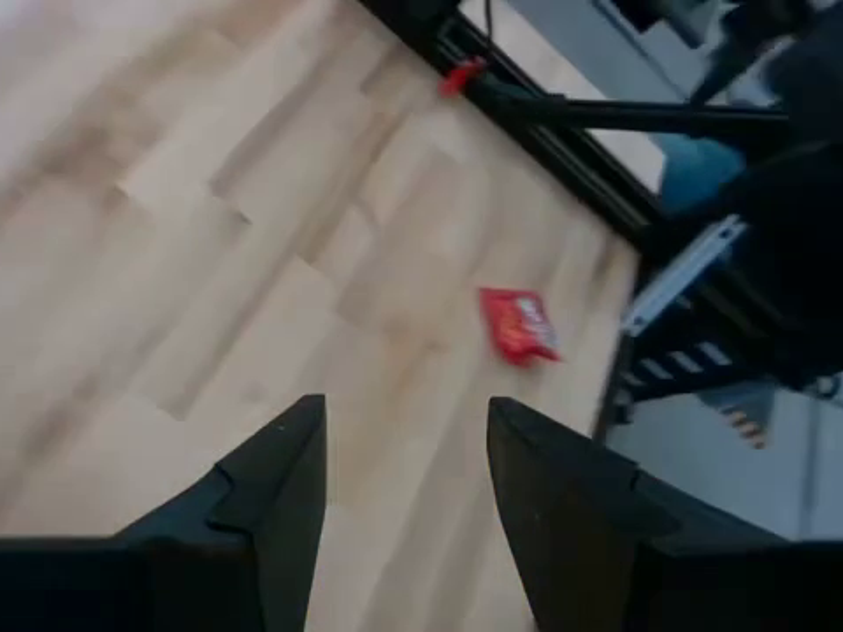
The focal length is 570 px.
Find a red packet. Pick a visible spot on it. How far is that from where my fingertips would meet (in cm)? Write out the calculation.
Where the fingertips would meet: at (410, 420), depth ≈ 11.0 cm
Red packet: at (522, 334), depth ≈ 51.5 cm
Ahead = object depth - fingertip depth = 51.5 - 11.0 = 40.5 cm
Right of the fingertips ≈ 13.9 cm
Down from the fingertips ≈ -0.7 cm
Total distance = sqrt(ahead^2 + right^2 + down^2) = sqrt(40.5^2 + 13.9^2 + (-0.7)^2) = 42.8 cm
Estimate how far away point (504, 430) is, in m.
0.09
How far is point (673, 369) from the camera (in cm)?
75.5
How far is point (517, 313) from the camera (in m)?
0.52
